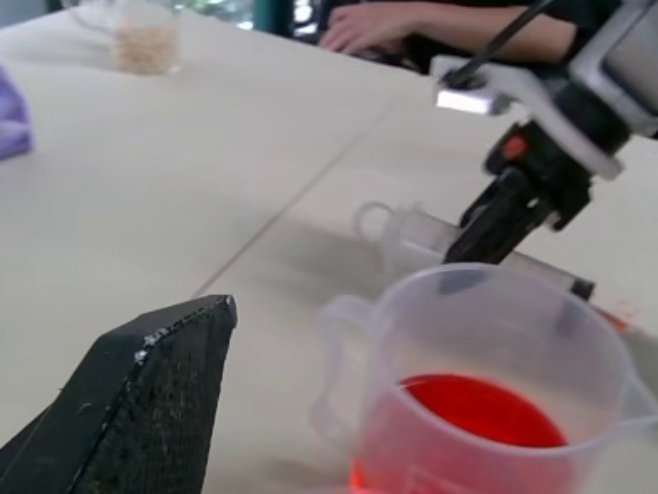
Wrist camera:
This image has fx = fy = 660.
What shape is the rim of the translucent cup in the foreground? The rim is round, with a pouring spout on one side.
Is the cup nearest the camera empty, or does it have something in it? Partly filled with red liquid
How far back from the lens is the surface at column 444, row 39? (Unit: mm) 913
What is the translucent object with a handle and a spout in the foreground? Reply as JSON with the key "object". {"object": "measuring cup"}
Tell me how far it is between the spouted cup located at column 494, row 419 and the surface at column 201, row 397. (Unit: mm) 196
